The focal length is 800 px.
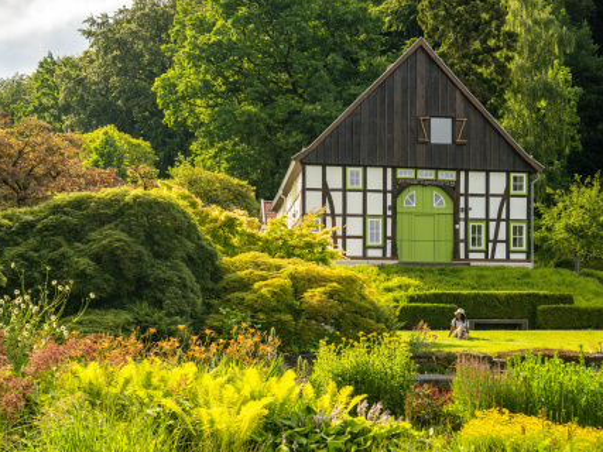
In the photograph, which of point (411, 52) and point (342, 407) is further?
point (411, 52)

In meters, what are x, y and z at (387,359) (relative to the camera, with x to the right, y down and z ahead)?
(0.95, 1.47, 8.82)

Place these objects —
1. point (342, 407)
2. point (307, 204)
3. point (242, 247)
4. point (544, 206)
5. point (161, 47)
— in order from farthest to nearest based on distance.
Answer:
point (161, 47), point (544, 206), point (307, 204), point (242, 247), point (342, 407)

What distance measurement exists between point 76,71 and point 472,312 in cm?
4241

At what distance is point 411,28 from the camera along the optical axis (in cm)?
4590

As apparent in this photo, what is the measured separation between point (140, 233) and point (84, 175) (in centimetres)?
871

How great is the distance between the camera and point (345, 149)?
27.6m

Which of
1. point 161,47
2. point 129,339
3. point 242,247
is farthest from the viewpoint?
point 161,47

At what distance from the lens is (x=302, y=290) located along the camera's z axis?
1156 centimetres

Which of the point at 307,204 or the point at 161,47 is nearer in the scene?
the point at 307,204

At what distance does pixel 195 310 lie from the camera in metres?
10.6

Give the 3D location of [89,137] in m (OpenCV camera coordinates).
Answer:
(-11.56, -4.82, 43.80)

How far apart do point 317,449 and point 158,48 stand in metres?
49.7

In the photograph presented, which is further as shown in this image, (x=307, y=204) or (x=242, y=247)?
(x=307, y=204)

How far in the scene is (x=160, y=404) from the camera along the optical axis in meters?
5.28

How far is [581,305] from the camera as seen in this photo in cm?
1981

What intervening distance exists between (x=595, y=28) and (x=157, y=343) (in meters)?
48.9

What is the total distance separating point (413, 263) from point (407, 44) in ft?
66.6

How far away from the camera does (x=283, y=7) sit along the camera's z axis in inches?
1531

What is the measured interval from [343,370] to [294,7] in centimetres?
3188

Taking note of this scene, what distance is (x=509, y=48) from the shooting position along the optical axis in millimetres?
35868

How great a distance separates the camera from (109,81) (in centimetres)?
5177

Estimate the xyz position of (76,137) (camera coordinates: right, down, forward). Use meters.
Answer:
(-7.18, -2.82, 25.67)
